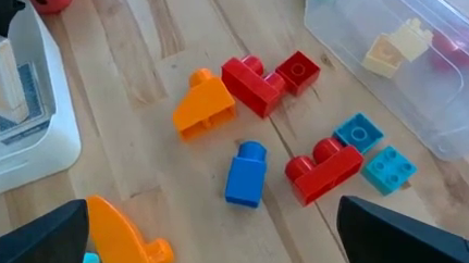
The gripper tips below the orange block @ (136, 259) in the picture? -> no
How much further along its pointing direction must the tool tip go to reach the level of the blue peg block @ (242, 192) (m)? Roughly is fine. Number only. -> 0.19
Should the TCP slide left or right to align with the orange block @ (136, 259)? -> left
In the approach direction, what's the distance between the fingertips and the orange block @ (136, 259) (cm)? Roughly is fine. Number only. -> 17
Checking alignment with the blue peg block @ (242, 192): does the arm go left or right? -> right
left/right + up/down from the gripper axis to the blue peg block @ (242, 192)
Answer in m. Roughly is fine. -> 0.04 right and 0.09 down
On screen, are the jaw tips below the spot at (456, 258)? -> no
